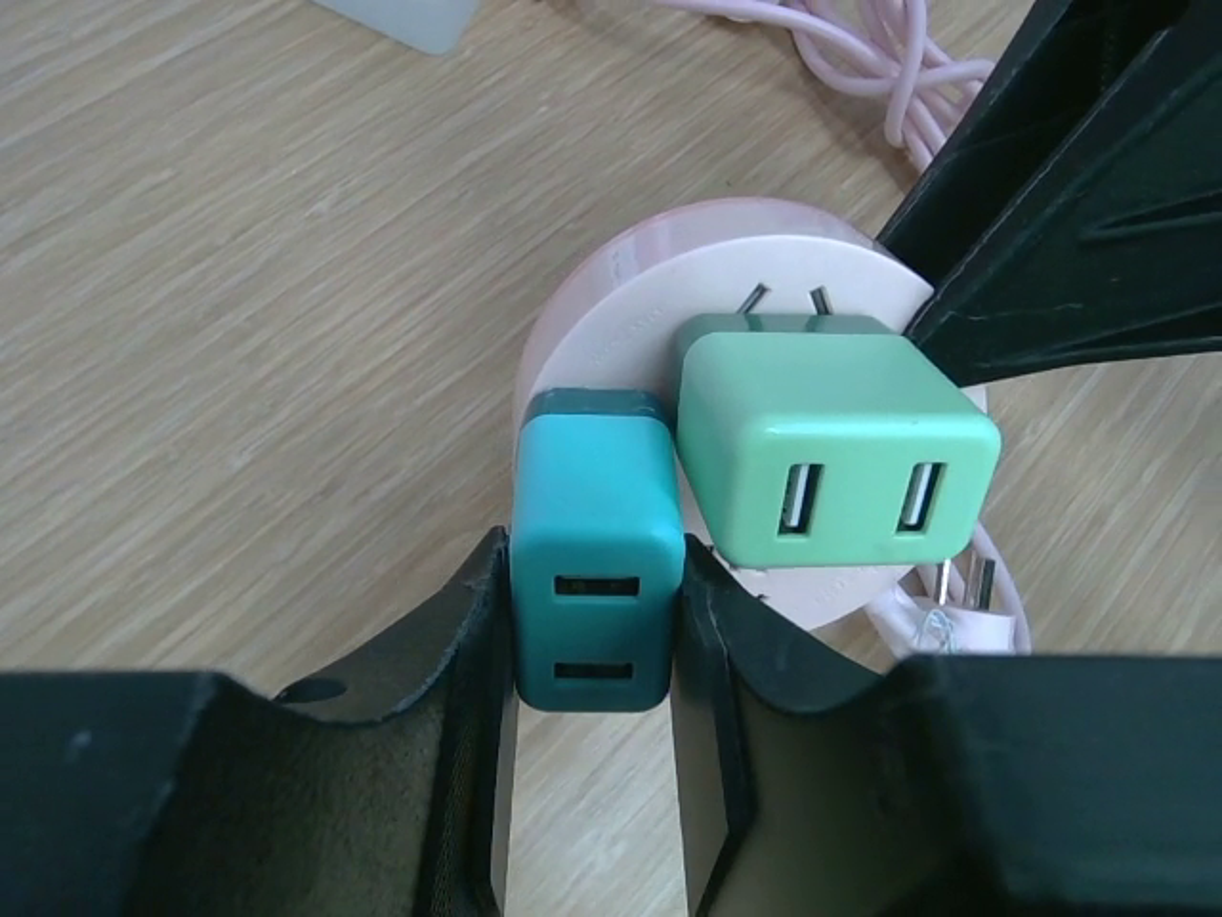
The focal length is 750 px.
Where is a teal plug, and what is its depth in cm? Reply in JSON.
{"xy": [596, 530], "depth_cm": 10.8}
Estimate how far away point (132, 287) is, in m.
0.269
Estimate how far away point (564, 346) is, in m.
0.139
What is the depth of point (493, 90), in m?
0.319
